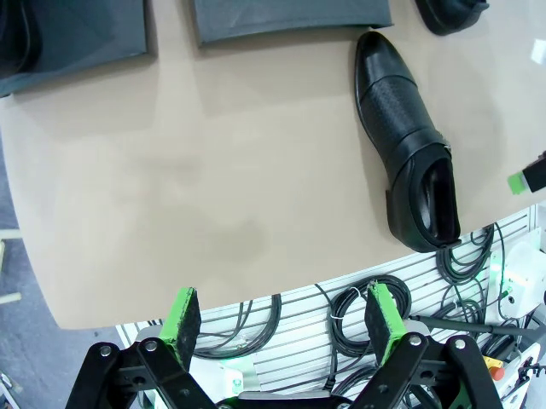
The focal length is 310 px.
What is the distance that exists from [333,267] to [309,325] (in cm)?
22.2

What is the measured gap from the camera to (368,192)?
0.38 m

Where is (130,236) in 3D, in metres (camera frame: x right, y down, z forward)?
(-0.169, 0.035, 0.342)

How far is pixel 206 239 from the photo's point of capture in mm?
356

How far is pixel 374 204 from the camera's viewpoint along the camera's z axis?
15.04 inches

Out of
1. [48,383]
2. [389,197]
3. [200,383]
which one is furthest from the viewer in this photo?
[48,383]

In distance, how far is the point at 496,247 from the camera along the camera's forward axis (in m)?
0.60

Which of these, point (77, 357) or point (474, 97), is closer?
point (474, 97)

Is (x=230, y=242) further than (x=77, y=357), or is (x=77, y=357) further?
(x=77, y=357)

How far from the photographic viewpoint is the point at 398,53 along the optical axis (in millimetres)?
328

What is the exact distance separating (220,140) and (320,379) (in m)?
0.52

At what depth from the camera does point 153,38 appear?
0.31 metres

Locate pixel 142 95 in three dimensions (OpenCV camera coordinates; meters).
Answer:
(-0.150, -0.129, 0.318)

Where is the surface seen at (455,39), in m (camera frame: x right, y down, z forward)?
(0.282, -0.258, 0.364)

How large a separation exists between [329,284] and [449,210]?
28.6 cm

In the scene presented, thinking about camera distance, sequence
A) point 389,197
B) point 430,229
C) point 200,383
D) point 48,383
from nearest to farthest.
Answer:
point 430,229 < point 389,197 < point 200,383 < point 48,383

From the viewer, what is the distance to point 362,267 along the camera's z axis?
0.39 m

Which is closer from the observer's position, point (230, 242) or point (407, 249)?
point (230, 242)

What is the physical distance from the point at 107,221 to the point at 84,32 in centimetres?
21.9

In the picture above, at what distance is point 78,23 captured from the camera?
0.23 metres

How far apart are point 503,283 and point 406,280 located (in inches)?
11.76

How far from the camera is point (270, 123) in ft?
1.14

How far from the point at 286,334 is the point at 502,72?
0.62 metres
